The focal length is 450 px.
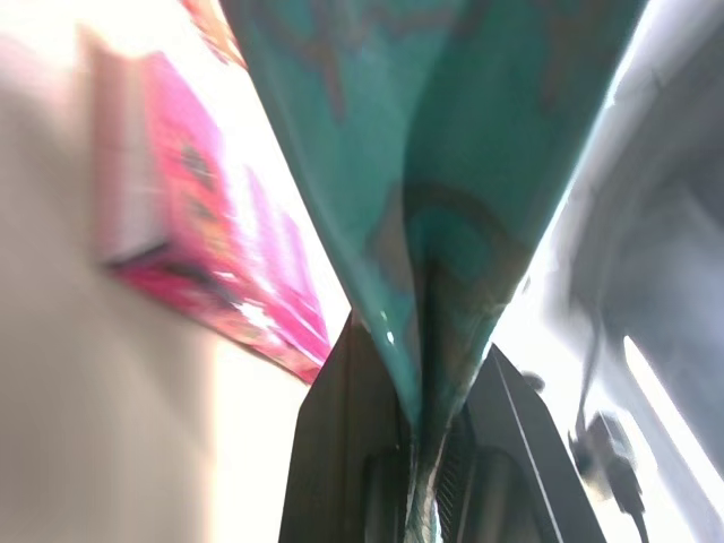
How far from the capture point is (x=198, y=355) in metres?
0.175

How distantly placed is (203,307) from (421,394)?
137 millimetres

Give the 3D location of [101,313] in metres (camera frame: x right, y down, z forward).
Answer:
(-0.080, 0.012, 0.135)

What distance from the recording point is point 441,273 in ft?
0.202

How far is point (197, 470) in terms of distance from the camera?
0.149m

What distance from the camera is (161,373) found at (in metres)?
0.150

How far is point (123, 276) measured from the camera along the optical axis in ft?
0.495

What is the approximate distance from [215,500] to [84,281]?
0.085 metres

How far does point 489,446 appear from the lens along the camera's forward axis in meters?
0.060

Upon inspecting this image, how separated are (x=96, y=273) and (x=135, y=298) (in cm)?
1.6

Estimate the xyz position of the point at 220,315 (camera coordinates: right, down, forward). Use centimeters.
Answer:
(-6.0, 1.7, 18.6)

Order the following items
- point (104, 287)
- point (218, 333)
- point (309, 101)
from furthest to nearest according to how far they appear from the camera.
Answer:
point (218, 333)
point (104, 287)
point (309, 101)

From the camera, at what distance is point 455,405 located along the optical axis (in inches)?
2.48

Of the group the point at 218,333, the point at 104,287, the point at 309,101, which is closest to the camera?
the point at 309,101

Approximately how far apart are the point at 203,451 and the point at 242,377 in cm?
5.2

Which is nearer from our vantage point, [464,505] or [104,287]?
[464,505]

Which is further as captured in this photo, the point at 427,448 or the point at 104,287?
the point at 104,287

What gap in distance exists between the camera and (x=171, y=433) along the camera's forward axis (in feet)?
0.471

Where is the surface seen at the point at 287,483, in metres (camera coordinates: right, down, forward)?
(-0.010, 0.029, 0.061)

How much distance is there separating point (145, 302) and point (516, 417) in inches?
5.30

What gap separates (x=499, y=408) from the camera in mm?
65

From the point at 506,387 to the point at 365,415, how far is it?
22 millimetres
